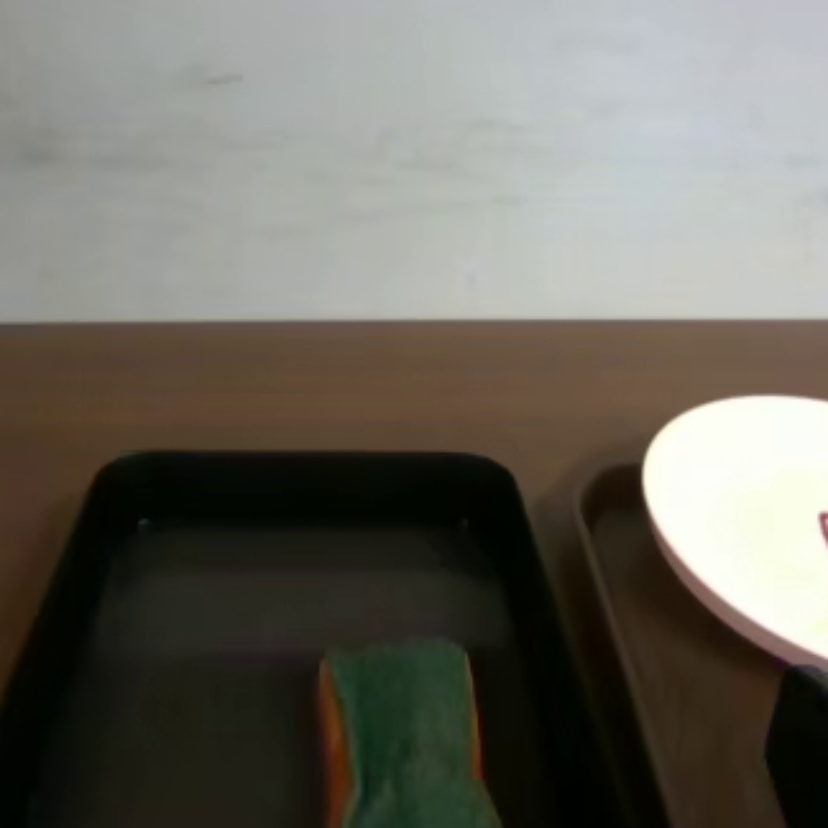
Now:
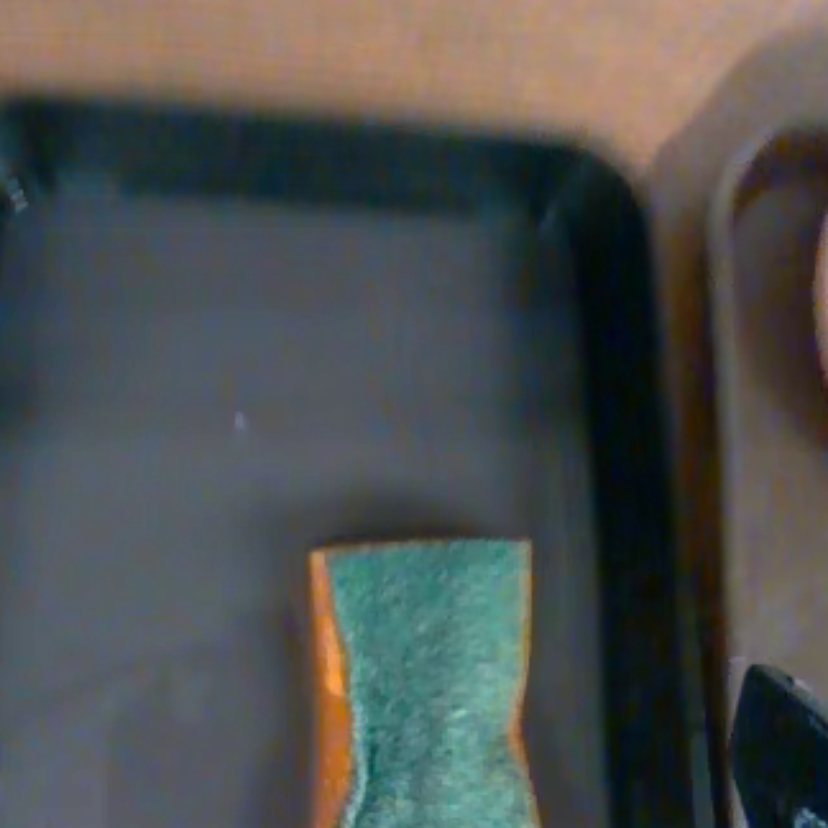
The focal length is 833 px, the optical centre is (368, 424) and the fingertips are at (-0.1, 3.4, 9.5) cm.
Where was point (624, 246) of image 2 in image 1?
[503, 499]
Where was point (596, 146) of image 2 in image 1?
[482, 454]
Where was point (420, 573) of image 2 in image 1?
[391, 656]
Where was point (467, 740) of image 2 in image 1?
[433, 753]
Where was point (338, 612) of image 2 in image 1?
[337, 682]
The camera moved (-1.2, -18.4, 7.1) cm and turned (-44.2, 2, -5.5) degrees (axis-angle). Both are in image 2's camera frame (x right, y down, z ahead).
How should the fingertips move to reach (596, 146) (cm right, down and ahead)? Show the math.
In image 1: (482, 454)
Lens distortion: small
Corrected for the turn = (482, 454) rotated by (44.2, -2, 5.5) degrees = (519, -310)
Parallax in y = -310 - 146 = -456 px
Pixels from centre = -310 - 424 = -734 px
Depth = (focal length * move down - pixels from centre * move ahead) / parallax = (833 * (-18.4) - (-734) * 7.1) / (-456) = (-15327.2 - (-5211.4)) / (-456) = -10115.8 / (-456) = 22.2 cm
Right of the camera = (x - centre x) * depth / focal length = (596 - 368) * 22.2 / 833 = 6.1 cm
Down from the camera = (y - centre y) * depth / focal length = (146 - 424) * 22.2 / 833 = -7.4 cm
Offset = (right, down, depth) - fingertips = (6.1, -7.4, 22.2) - (-0.1, 3.4, 9.5) = (6.2, -10.8, 12.7) cm
Is that point where the fingertips would close? no
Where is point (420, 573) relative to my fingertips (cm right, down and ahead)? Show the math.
In image 1: (391, 656)
Lens distortion: small
Corrected for the turn = (391, 656) rotated by (44.2, -2, 5.5) degrees = (371, -30)
Parallax in y = -30 - 573 = -603 px
Pixels from centre = -30 - 424 = -454 px
Depth = (focal length * move down - pixels from centre * move ahead) / parallax = (833 * (-18.4) - (-454) * 7.1) / (-603) = (-15327.2 - (-3223.4)) / (-603) = -12103.8 / (-603) = 20.1 cm
Right of the camera = (x - centre x) * depth / focal length = (420 - 368) * 20.1 / 833 = 1.3 cm
Down from the camera = (y - centre y) * depth / focal length = (573 - 424) * 20.1 / 833 = 3.6 cm
Offset = (right, down, depth) - fingertips = (1.3, 3.6, 20.1) - (-0.1, 3.4, 9.5) = (1.4, 0.2, 10.6) cm
Is that point where the fingertips would close? no
